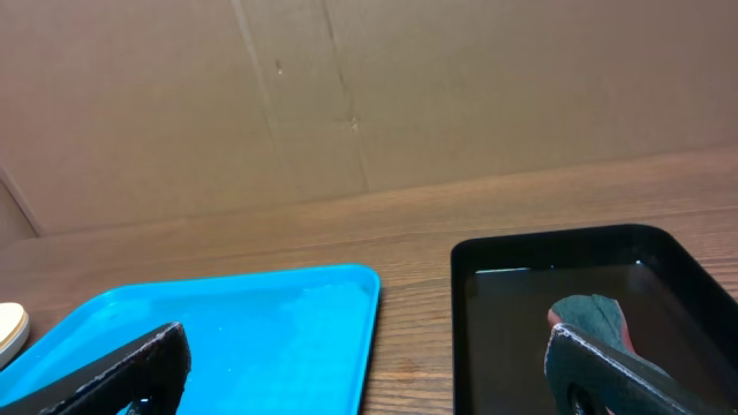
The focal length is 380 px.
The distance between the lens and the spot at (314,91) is 0.60 meters.
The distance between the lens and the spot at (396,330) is 0.35 meters.
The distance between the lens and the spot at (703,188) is 0.44 meters.
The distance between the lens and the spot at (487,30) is 0.52 meters.
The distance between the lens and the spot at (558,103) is 0.54 meters.
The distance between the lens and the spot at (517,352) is 0.29 meters.
